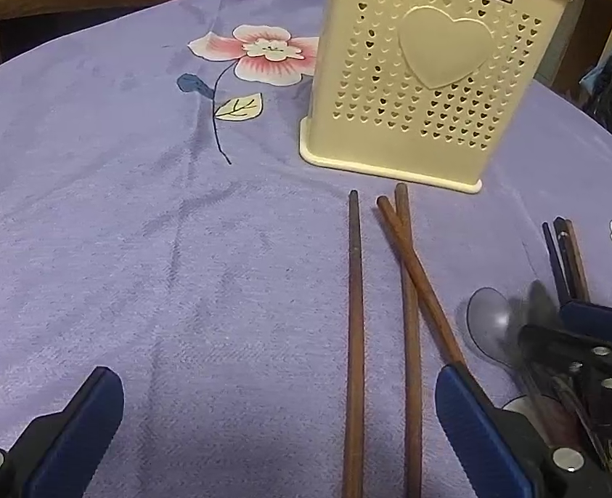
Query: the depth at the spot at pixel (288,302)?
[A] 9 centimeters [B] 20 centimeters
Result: B
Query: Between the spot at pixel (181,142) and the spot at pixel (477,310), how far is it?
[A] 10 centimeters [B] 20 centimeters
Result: B
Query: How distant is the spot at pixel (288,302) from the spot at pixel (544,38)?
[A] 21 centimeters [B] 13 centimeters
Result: A
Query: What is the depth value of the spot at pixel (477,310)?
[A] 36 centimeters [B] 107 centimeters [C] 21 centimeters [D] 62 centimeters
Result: C
